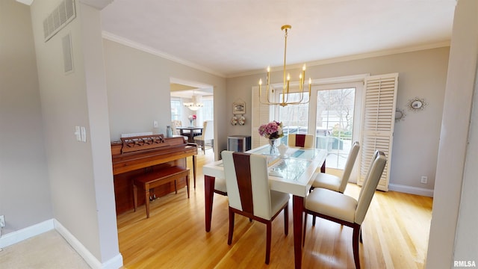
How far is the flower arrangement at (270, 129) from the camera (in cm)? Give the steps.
Edges: (258, 130), (282, 130)
Physical span ≈ 32.4 cm
Span in pixels = 282 - 258 = 24 px
Focal length ≈ 180 px
Depth = focal length * physical span / span in pixels = 180 * 32.4 / 24 = 243.0 cm
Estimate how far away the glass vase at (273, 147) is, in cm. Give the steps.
Edges: (273, 138), (273, 154)
Physical span ≈ 23.3 cm
Span in pixels = 154 - 138 = 16 px
Depth = focal length * physical span / span in pixels = 180 * 23.3 / 16 = 262.1 cm
